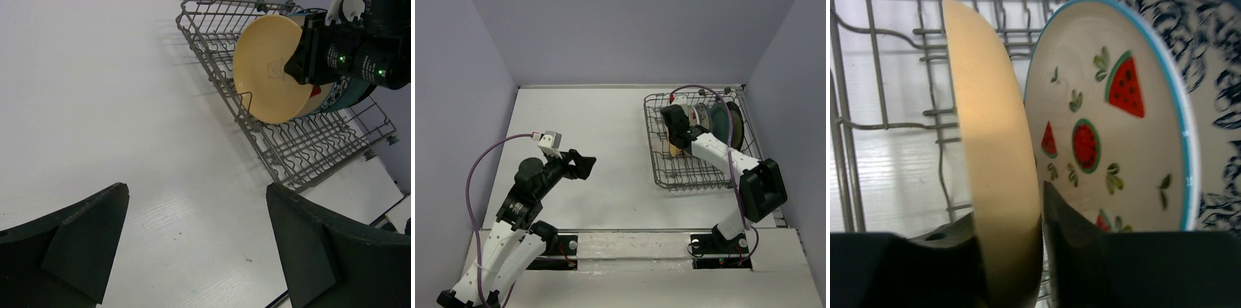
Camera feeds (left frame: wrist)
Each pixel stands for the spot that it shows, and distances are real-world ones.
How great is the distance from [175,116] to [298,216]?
0.403m

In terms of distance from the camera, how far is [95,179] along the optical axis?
367 mm

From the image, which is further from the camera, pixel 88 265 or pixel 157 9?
pixel 157 9

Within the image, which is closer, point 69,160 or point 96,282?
point 96,282

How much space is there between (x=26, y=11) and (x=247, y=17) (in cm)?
49.2

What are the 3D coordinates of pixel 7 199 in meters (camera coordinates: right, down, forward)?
(-0.252, 0.052, 0.313)

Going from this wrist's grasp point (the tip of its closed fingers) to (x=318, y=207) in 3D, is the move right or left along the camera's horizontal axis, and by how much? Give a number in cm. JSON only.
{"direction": "right", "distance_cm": 5.0}

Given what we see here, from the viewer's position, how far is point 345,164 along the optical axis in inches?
19.94

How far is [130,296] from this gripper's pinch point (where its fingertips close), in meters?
0.256

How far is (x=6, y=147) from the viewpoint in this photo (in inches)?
13.30

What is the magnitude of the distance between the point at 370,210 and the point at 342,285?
2.083 feet

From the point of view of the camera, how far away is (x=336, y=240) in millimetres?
71

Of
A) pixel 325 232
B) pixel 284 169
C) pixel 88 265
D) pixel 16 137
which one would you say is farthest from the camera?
pixel 284 169

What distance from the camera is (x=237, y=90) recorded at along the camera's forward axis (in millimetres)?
531

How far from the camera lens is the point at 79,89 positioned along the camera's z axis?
41.9 centimetres

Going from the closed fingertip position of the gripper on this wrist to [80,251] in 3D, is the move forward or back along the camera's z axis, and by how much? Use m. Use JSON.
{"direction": "back", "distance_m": 0.055}

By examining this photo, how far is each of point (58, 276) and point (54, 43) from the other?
47.9 cm

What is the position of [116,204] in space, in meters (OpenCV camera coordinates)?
(-0.048, 0.024, 0.130)

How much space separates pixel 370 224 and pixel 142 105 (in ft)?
1.847

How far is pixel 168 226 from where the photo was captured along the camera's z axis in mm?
383

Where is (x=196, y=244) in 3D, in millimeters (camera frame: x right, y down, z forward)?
(-16, 134, 388)

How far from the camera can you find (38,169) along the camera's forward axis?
1.123 ft

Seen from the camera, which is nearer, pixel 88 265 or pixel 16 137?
pixel 88 265

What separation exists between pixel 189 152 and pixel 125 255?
0.654ft

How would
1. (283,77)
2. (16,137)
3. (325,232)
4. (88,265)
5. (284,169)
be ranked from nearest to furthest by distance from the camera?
(325,232) → (88,265) → (16,137) → (283,77) → (284,169)

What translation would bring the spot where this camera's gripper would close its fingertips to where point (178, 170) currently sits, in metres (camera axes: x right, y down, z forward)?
(-0.044, 0.007, 0.280)

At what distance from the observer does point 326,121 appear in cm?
66.6
